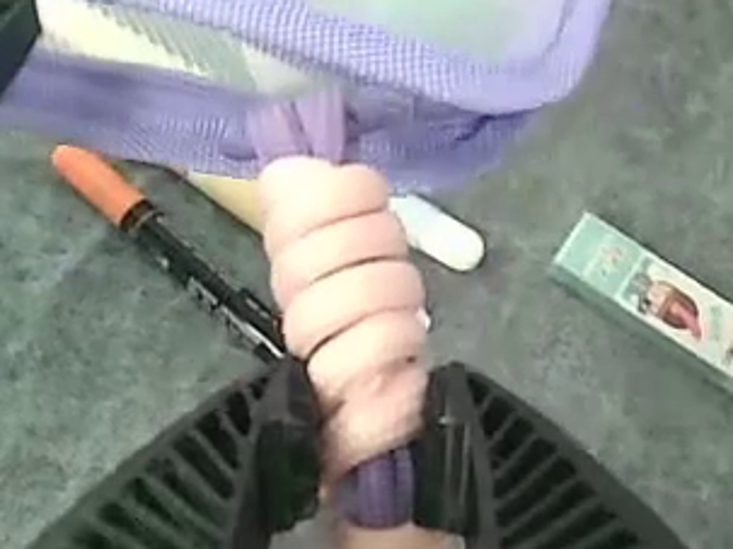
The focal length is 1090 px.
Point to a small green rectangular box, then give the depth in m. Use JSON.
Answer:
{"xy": [671, 305], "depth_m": 0.263}

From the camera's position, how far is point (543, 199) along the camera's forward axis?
284mm

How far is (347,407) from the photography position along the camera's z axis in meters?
0.132

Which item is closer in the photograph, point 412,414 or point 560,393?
point 412,414

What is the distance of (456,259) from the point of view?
27.4cm

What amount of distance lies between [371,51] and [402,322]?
4.8 centimetres

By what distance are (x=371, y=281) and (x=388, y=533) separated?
3.0 cm

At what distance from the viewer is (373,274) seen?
5.36 inches

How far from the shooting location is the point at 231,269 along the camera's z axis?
28.2 centimetres

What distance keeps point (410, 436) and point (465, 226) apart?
155 millimetres

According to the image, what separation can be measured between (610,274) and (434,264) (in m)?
0.046

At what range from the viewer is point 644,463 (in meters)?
0.271

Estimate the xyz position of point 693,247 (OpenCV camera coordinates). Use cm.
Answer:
(8.6, -0.7, 28.1)

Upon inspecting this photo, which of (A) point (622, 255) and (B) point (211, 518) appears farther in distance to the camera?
(A) point (622, 255)

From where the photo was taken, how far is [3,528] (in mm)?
271

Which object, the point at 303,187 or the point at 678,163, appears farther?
the point at 678,163

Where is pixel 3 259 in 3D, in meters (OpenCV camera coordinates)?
(-0.091, -0.004, 0.284)

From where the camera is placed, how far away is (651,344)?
0.277 meters
